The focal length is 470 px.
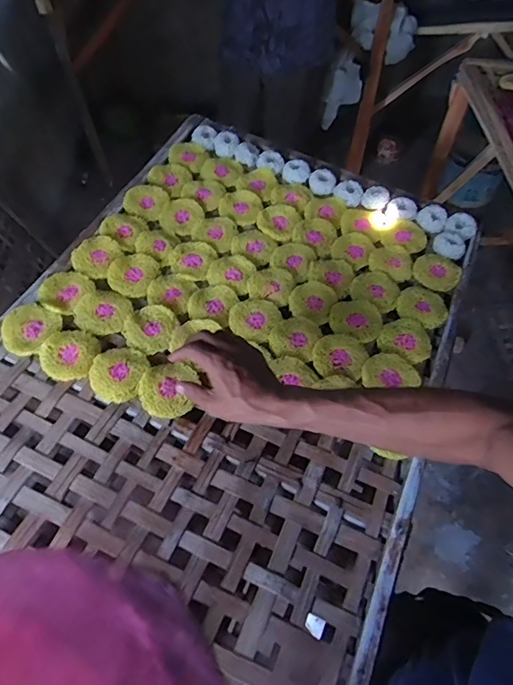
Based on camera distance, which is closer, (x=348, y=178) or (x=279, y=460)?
(x=279, y=460)

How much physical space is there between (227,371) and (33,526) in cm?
28.1

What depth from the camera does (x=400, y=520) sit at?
0.525m

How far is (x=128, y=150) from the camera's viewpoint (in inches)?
92.83

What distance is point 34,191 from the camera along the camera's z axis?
5.937 feet

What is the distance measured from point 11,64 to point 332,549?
198.3 cm

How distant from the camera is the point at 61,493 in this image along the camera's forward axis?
54.7cm

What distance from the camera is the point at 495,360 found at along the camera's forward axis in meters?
1.453

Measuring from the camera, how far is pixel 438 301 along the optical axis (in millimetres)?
711

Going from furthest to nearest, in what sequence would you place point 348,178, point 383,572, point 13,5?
point 13,5
point 348,178
point 383,572

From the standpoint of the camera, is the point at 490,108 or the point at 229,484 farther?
the point at 490,108

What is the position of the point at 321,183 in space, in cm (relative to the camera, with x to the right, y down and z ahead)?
(11.8, -28.7, 84.0)

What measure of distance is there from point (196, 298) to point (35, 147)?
1.527 metres

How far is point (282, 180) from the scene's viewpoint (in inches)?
33.89

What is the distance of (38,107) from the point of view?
6.049ft

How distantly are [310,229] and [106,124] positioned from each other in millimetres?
1978

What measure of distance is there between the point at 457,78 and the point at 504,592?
4.267ft

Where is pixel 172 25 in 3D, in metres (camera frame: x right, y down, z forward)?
(-0.331, -1.248, 1.836)

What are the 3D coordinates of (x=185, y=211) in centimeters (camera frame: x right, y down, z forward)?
(-12.1, -22.5, 79.7)

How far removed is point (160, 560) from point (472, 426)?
0.356m

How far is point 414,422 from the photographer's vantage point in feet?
1.488

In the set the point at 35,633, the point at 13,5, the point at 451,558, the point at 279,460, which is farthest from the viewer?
the point at 13,5

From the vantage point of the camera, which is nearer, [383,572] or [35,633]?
[35,633]
